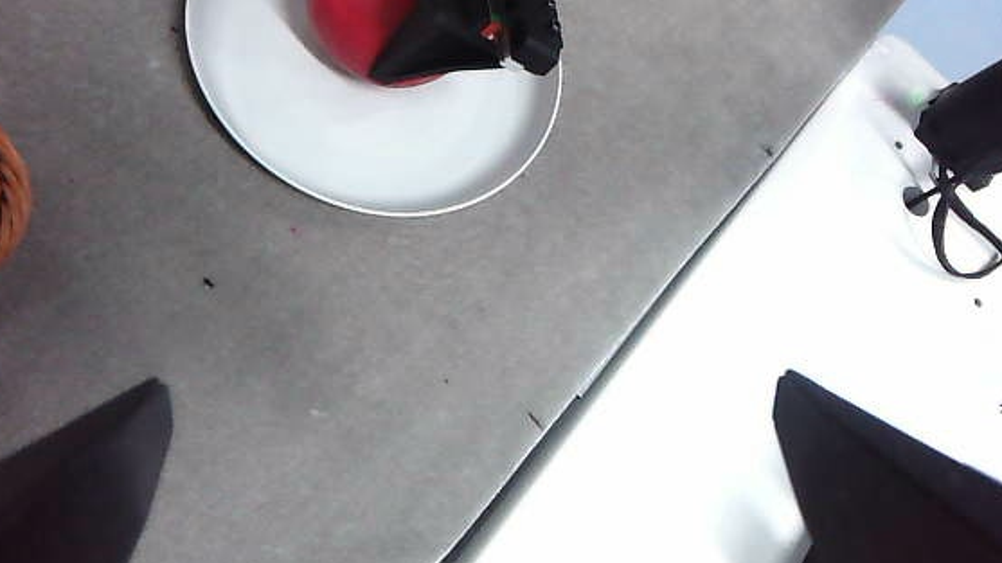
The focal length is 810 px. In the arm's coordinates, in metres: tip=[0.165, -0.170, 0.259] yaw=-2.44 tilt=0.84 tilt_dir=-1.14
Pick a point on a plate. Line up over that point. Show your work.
Plate: pixel (436, 146)
Where the gripper would land: (313, 520)
Error right in the image ≈ 0.045 m
Error up in the image ≈ 0.173 m
Image right, in the arm's axes = (cos(yaw), sin(yaw)) = (cos(-2.44), sin(-2.44)) = (-0.764, -0.645)
Image up, in the arm's axes = (-sin(yaw), cos(yaw)) = (0.645, -0.764)
Move = error right × image right + error up × image up = 0.045 × (-0.764, -0.645) + 0.173 × (0.645, -0.764) = (0.077, -0.161) m
Goal = tip + move = (0.165, -0.170) + (0.077, -0.161) = (0.242, -0.331) m
Distance to move = √(0.077² + (-0.161)²) = 0.178 m
Lined up before moving (within 0.02 m)? 0.178 ≥ 0.02, so no
